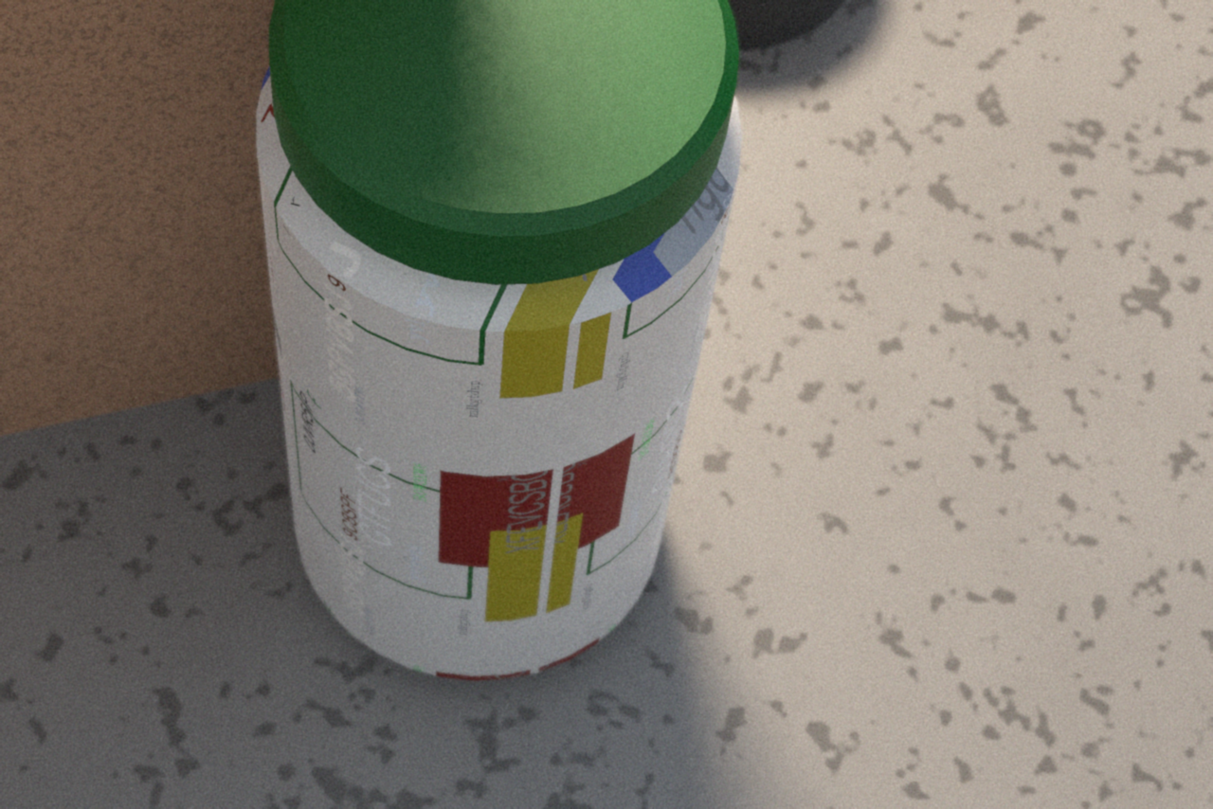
Estimate the distance from the camera to the jar at (491,305). Answer: The jar at (491,305) lies at roughly 11.4 inches from the camera.
Let me check the distance from the point at (968,388) to the point at (279,66). Answer: Between the point at (968,388) and the point at (279,66), the distance is 7.4 inches.
How far away does the point at (462,632) sit from the point where this was shot? Answer: The depth of the point at (462,632) is 14.7 inches.
Please report the distance between the lens and the point at (968,388). Answer: The camera is separated from the point at (968,388) by 17.1 inches.
